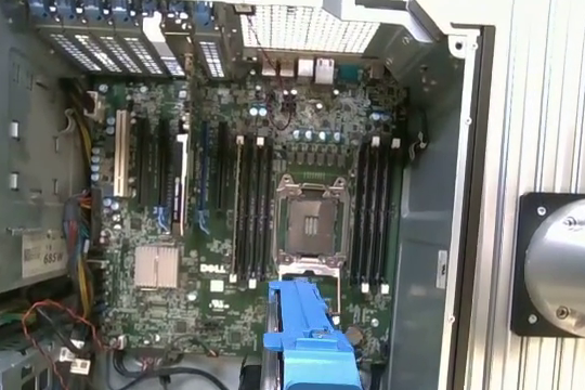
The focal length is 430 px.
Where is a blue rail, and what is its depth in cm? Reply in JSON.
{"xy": [314, 360], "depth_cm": 11.1}
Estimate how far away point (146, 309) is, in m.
0.46
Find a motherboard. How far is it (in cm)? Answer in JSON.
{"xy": [244, 226], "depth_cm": 45.0}
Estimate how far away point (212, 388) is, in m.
0.48
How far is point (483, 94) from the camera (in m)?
0.30
